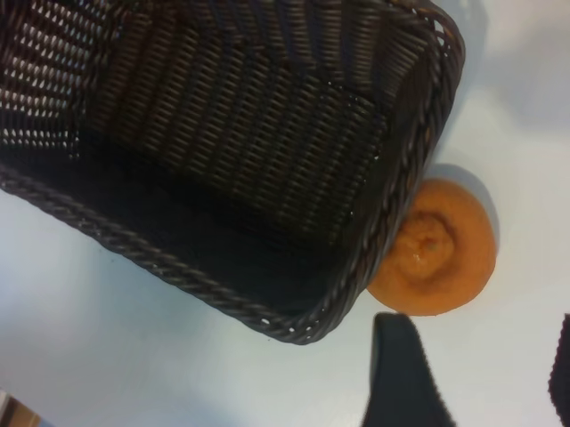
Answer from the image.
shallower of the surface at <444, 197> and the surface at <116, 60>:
the surface at <444, 197>
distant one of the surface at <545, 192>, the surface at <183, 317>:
the surface at <183, 317>
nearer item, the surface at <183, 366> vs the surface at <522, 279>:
the surface at <522, 279>
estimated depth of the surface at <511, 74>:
347 millimetres
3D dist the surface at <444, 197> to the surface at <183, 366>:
254 millimetres
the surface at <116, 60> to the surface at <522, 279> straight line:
361 millimetres
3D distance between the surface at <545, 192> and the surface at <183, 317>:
301 millimetres
